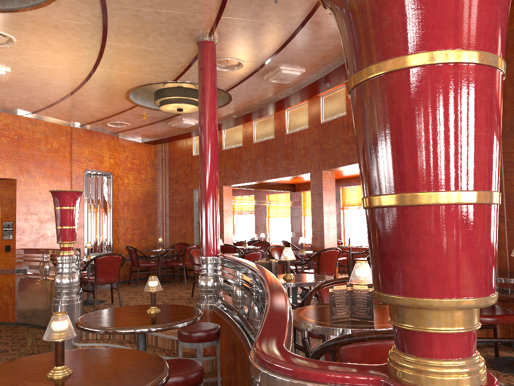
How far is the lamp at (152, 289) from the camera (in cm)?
320.3
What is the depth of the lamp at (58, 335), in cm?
185.0
